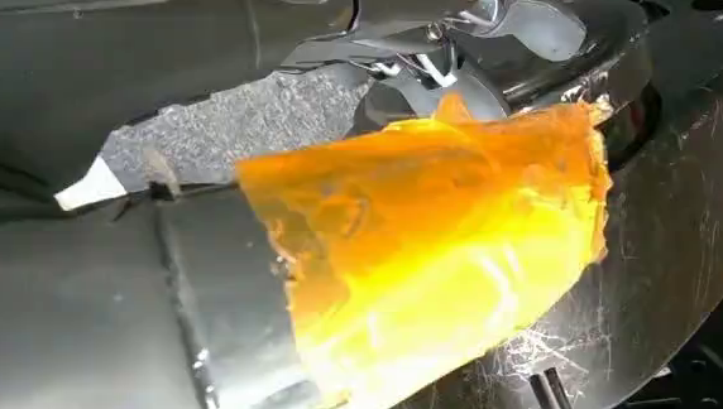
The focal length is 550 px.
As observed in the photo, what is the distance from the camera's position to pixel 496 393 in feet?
0.594

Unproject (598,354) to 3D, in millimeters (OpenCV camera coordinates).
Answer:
(84, 53, 185)

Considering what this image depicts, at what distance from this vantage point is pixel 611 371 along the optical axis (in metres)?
0.190

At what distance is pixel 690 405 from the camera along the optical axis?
26.9 cm

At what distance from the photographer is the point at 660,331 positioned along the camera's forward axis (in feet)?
0.638

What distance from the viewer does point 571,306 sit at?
17.5 cm

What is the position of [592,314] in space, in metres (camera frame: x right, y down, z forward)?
(0.078, 0.037, 0.178)

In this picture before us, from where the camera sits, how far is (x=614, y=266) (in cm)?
17.3

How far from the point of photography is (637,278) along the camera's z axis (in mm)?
180

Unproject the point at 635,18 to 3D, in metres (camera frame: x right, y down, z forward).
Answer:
(0.088, -0.060, 0.167)

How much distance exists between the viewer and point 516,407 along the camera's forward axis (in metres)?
0.188

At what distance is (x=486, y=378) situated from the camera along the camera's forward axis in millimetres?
177
